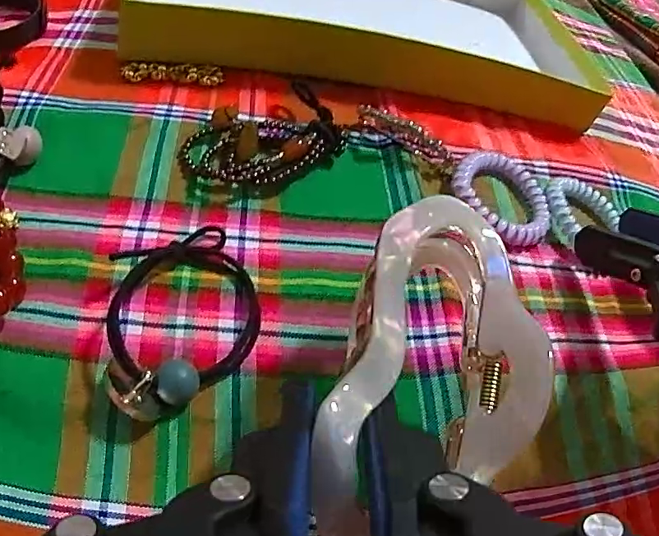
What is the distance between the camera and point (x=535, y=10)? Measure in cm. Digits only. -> 32.7
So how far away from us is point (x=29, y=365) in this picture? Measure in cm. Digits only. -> 13.1
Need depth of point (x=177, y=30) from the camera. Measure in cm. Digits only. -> 20.9
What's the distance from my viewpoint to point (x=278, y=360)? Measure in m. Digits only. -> 0.154
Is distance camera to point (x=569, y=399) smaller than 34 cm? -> Yep.
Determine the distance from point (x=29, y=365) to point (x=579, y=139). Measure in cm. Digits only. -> 30.2
